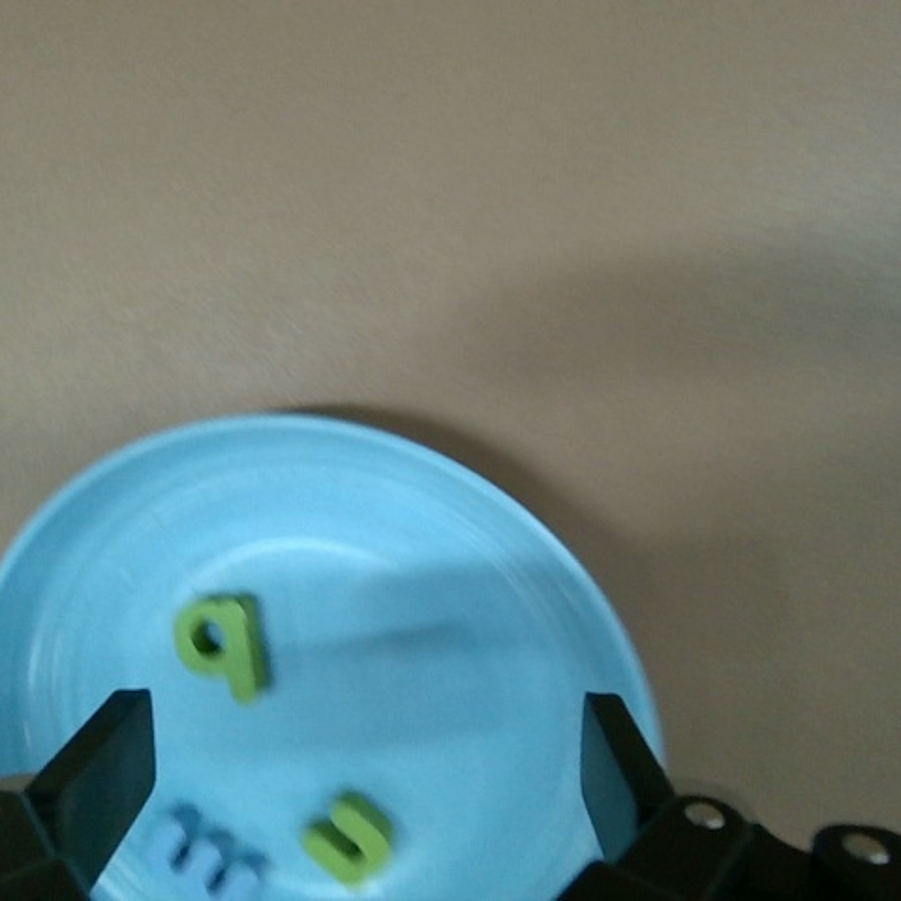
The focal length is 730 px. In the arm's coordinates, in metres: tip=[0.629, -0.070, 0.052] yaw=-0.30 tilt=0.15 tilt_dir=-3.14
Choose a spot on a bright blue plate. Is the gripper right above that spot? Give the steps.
Bright blue plate: at (427, 554)
Spot straight below the gripper: (402, 647)
Offset right in the picture ≈ 0.009 m
Offset up in the picture ≈ 0.029 m
Picture right, in the arm's axes = (cos(yaw), sin(yaw)) = (cos(-0.30), sin(-0.30)) = (0.955, -0.296)
Picture up, in the arm's axes = (-sin(yaw), cos(yaw)) = (0.296, 0.955)
Move = offset right · picture right + offset up · picture up = 0.009 · (0.955, -0.296) + 0.029 · (0.296, 0.955) = (0.017, 0.025) m
Goal = tip + move = (0.629, -0.070) + (0.017, 0.025) = (0.646, -0.045) m
Distance to move = √(0.017² + 0.025²) = 0.030 m
Lined up (within 0.02 m)? 0.030 ≥ 0.02, so no
